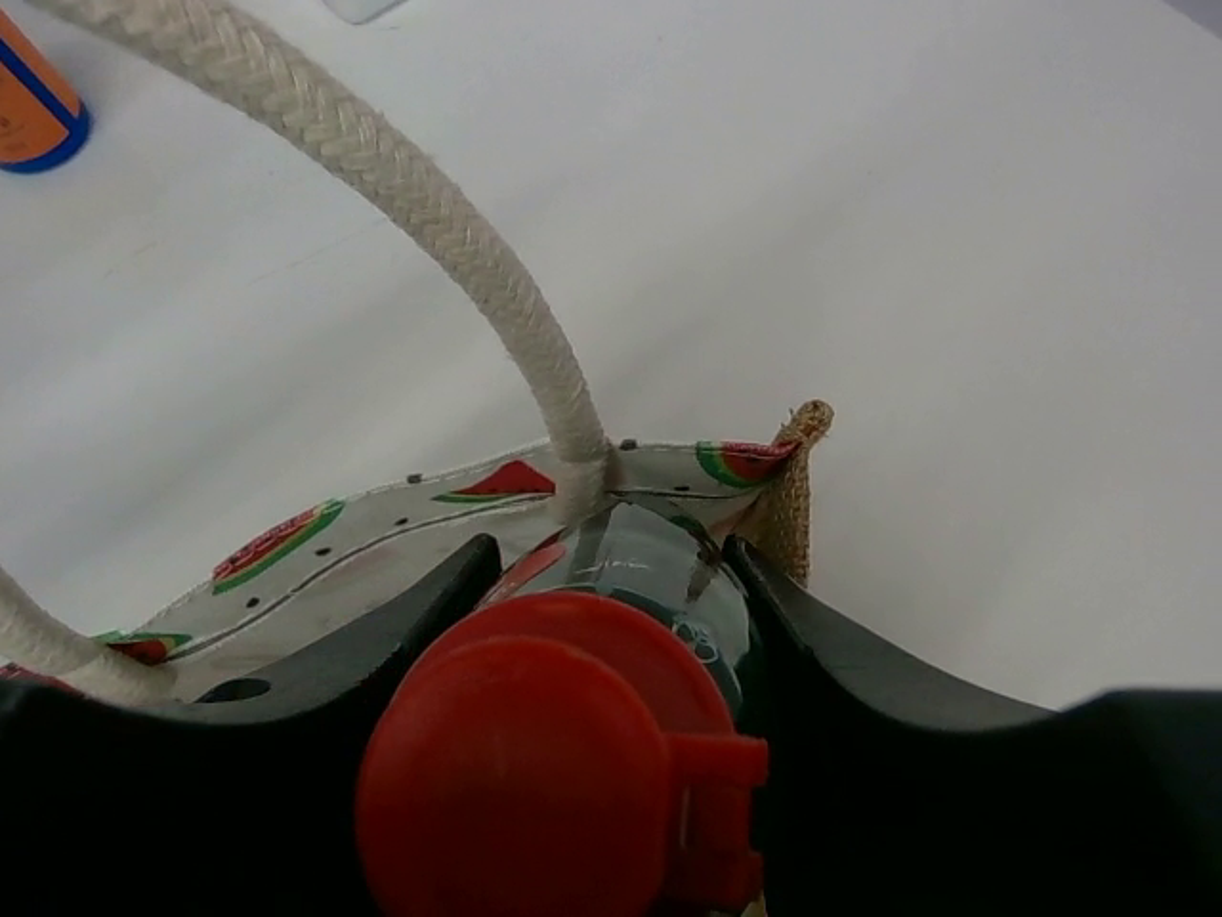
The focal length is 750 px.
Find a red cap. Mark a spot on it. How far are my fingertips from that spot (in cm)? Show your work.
Where the fingertips would meet: pixel (613, 550), depth ≈ 14.9 cm
Red cap: pixel (558, 768), depth ≈ 6.3 cm
Ahead = object depth − fingertip depth = 6.3 − 14.9 = -8.6 cm
Right of the fingertips ≈ -0.4 cm
Down from the fingertips ≈ 0.9 cm
Total distance = √(ahead² + right² + down²) = √((-8.6)² + (-0.4)² + 0.9²) = 8.7 cm
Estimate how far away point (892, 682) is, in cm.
7.9
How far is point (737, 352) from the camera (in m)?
0.328
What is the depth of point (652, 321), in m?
0.334
